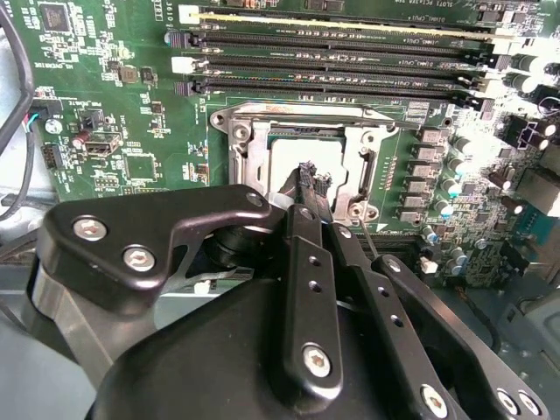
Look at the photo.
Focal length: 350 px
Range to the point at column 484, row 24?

Its depth is about 16.6 centimeters.

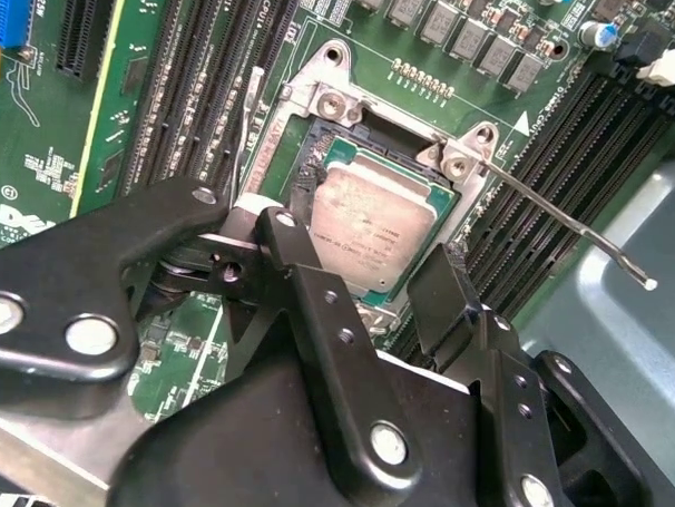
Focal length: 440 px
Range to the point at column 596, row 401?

Its depth is about 10.5 centimeters.

